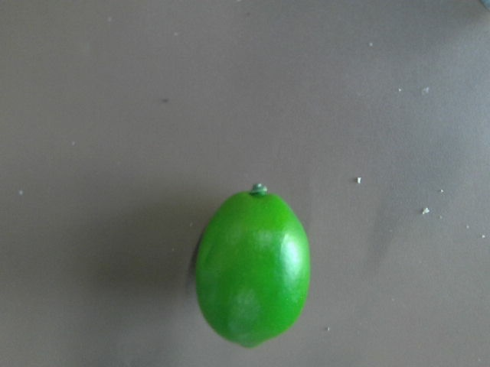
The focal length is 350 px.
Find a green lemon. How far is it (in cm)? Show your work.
Location: (253, 267)
Edge pixels: (253, 187), (253, 345)
Size in pixels = 345 - 187 = 158 px
Actual size: about 6.8 cm
Distance = focal length * actual size / size in pixels = 350 * 6.8 / 158 = 15.1 cm
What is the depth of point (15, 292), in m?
0.195
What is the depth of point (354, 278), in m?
0.196
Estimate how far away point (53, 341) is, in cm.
20.3
